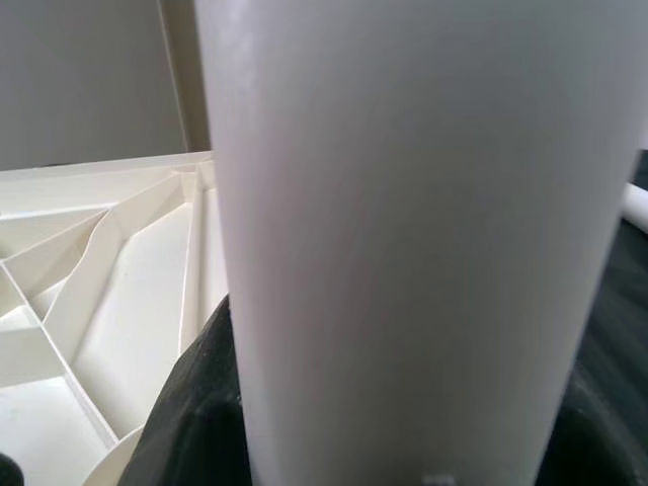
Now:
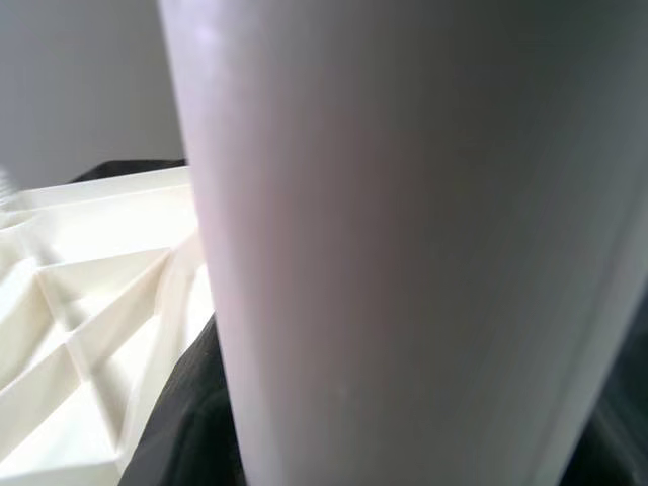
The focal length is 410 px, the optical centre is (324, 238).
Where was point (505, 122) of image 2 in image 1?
out of view
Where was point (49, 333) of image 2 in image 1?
out of view
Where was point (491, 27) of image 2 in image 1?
out of view
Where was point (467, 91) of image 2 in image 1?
out of view
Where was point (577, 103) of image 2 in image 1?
out of view
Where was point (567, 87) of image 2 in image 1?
out of view
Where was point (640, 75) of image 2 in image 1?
out of view
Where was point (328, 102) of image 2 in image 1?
out of view
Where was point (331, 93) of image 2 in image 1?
out of view
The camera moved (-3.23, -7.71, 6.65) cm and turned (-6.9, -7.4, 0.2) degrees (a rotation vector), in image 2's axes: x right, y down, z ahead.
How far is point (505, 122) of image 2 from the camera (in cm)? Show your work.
Match in image 1: out of view, so can't triangulate
Estimated depth ≈ 4.3 cm
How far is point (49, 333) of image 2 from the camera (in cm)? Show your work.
Match in image 1: out of view, so can't triangulate
Estimated depth ≈ 26.4 cm
